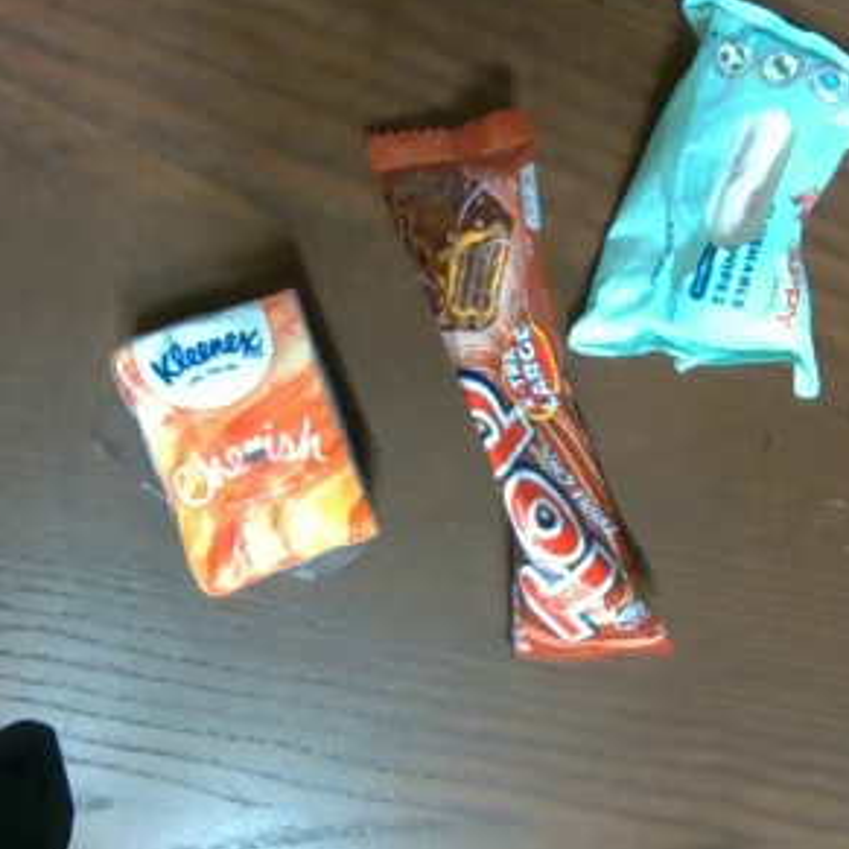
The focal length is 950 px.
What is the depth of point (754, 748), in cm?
34.4
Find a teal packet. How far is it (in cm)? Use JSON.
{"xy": [780, 103], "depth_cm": 28.3}
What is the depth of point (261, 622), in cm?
29.4
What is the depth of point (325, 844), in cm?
30.5
